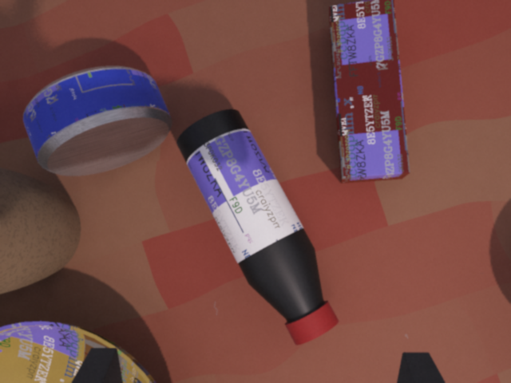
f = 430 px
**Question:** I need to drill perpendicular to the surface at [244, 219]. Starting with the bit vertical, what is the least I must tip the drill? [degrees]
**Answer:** 8

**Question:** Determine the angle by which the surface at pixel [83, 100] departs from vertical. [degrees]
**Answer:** 74

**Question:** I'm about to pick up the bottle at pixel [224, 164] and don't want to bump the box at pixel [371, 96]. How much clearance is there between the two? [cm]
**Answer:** 3.5

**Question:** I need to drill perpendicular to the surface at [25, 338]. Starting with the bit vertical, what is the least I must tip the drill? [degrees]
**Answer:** 48

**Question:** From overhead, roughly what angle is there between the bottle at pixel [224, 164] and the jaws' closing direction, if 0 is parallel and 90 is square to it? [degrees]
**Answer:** 61

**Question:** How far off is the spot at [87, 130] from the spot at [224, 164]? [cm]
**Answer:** 7.8

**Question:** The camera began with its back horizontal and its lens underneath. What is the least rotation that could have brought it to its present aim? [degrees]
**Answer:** 11

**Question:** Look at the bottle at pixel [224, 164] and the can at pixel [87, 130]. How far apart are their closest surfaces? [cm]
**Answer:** 1.2

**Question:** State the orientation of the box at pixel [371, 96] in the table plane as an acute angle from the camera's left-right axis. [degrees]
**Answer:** 87

